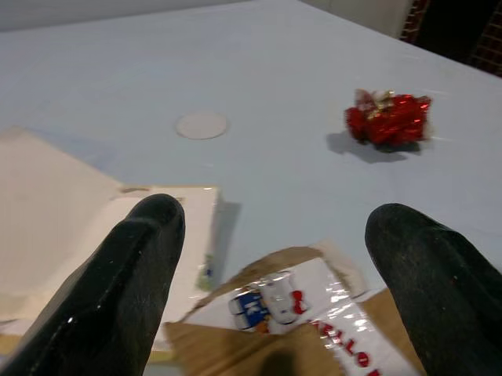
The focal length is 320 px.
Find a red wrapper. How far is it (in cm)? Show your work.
Pixel: (389, 119)
Edges: (345, 113), (427, 124)
Span in the image = sqrt((427 - 345)^2 + (124 - 113)^2) = 83 px
True span ≈ 6.4 cm
Depth = focal length * true span / span in the image = 320 * 6.4 / 83 = 24.7 cm
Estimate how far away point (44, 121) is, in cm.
29.1
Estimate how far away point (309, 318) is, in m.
0.158
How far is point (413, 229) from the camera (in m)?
0.081
